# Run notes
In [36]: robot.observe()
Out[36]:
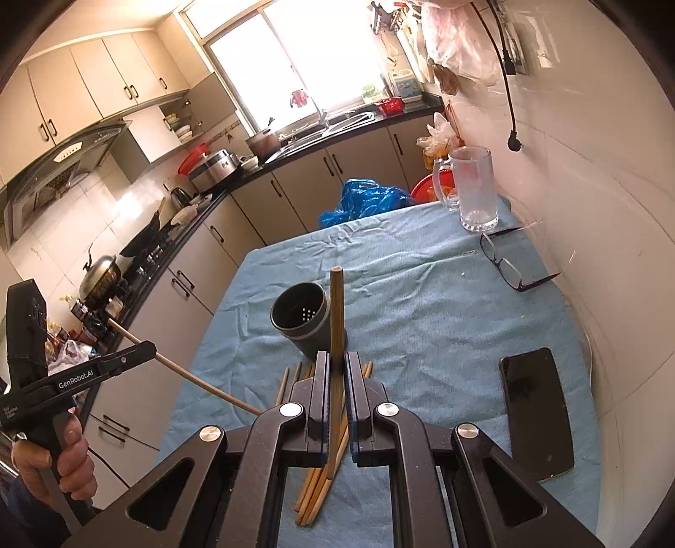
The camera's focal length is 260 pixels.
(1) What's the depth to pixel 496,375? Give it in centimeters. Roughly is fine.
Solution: 26 centimetres
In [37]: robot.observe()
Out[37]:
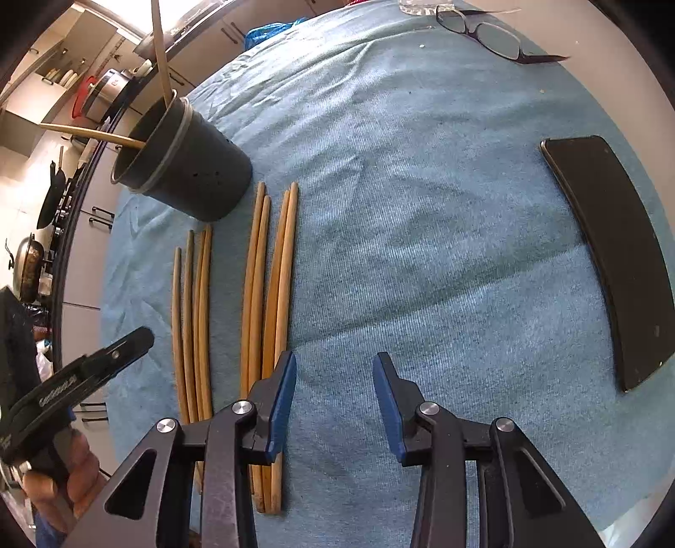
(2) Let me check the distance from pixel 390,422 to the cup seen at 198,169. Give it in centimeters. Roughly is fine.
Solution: 19 centimetres
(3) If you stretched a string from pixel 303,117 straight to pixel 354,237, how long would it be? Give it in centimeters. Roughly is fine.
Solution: 13 centimetres
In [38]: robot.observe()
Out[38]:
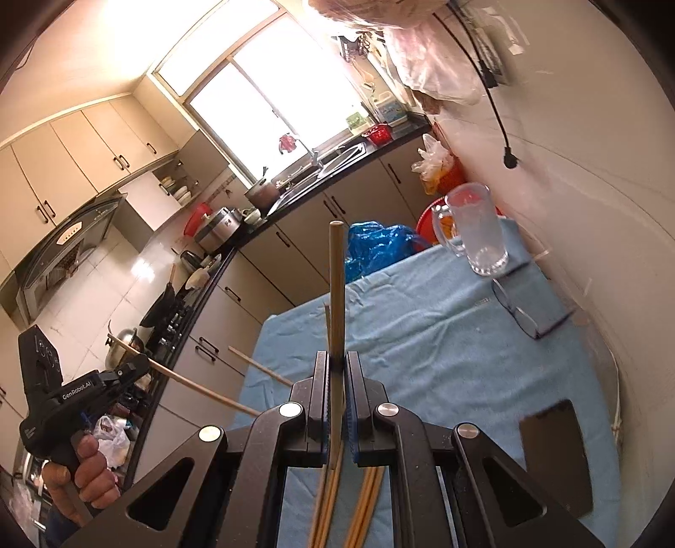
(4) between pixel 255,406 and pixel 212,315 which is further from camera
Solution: pixel 212,315
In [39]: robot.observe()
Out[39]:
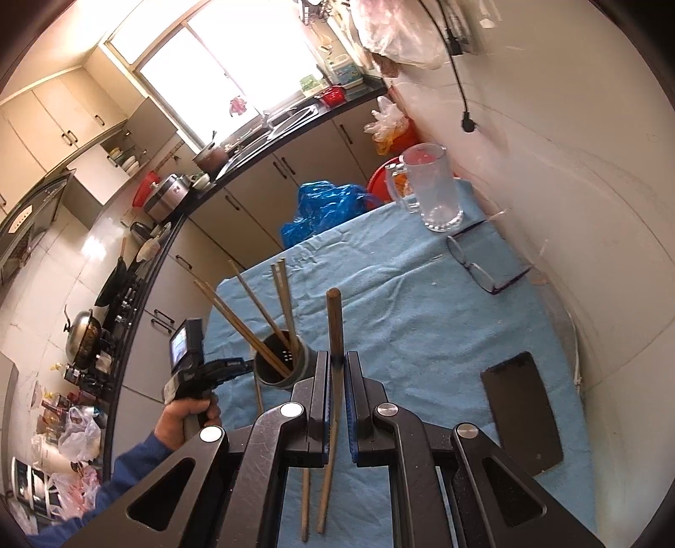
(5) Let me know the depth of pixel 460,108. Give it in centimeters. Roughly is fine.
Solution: 47 centimetres
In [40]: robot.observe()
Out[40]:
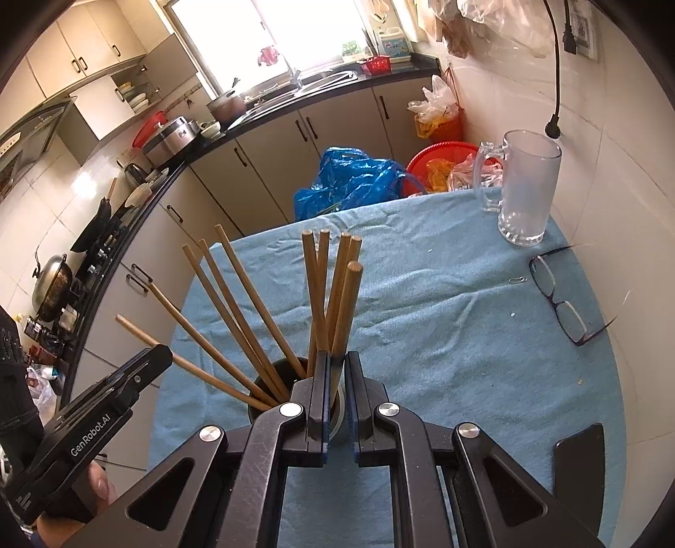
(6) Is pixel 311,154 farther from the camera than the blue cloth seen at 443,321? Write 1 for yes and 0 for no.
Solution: 1
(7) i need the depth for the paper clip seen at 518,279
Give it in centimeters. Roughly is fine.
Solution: 28 centimetres
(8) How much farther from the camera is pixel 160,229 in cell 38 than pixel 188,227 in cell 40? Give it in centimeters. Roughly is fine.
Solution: 31 centimetres
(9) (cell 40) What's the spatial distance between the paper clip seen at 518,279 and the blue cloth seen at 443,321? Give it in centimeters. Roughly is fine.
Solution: 12 centimetres
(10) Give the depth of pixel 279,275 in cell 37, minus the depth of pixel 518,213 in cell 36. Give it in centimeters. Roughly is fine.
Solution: -45 centimetres
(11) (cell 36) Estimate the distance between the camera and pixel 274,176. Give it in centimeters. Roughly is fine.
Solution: 146 centimetres
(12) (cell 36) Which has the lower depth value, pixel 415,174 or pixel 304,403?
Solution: pixel 304,403
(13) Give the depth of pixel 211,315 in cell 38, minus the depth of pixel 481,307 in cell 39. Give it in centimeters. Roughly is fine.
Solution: 96 centimetres
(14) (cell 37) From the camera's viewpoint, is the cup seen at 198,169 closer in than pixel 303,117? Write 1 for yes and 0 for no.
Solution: 1
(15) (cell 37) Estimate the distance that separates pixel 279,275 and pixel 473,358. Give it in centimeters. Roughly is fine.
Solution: 13 centimetres
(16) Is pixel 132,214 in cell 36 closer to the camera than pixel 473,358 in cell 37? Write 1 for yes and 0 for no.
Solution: 0
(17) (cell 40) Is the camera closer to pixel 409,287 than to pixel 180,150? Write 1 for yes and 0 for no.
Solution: 1
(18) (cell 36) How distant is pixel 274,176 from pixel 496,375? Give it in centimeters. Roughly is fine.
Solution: 155 centimetres
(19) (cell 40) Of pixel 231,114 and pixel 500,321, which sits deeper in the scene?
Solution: pixel 231,114
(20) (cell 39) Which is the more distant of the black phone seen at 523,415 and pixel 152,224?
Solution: pixel 152,224
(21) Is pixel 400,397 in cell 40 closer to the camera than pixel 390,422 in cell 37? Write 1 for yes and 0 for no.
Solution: 0
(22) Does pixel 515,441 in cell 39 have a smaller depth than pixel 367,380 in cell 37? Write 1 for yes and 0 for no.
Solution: 0
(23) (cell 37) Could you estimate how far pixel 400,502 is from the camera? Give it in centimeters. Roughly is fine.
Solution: 11 centimetres
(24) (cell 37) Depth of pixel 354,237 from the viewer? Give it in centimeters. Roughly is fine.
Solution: 15 centimetres
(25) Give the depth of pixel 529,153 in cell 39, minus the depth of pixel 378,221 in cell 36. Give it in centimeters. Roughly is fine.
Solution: -27 centimetres
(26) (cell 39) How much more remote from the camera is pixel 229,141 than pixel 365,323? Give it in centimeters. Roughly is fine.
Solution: 123 centimetres
